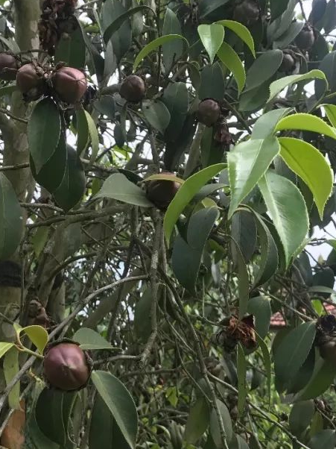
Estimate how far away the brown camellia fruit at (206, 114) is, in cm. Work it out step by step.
Opposite edges: (208, 98), (208, 126)
True size ≈ 4.6 cm
Apparent size = 126 − 98 = 28 px
Focal length ≈ 560 px
Distance = focal length × true size / apparent size = 560 × 4.6 / 28 = 92.0 cm
